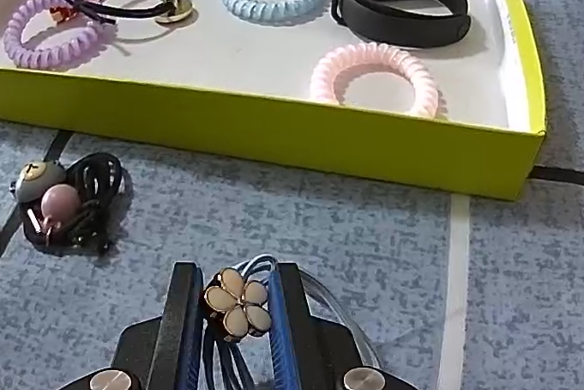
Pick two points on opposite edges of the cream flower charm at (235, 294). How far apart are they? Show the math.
Physical span: about 1.6 cm
Endpoints: (229, 268), (245, 337)
Apparent span = sqrt((245 - 229)^2 + (337 - 268)^2) = 71 px
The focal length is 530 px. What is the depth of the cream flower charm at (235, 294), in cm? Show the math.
Distance from the camera = focal length * physical span / apparent span = 530 * 1.6 / 71 = 11.9 cm
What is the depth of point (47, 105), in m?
0.199
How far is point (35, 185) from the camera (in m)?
0.179
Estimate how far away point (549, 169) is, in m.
0.172
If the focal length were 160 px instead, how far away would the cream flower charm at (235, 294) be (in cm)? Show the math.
Distance from the camera = focal length * physical span / apparent span = 160 * 1.6 / 71 = 3.6 cm
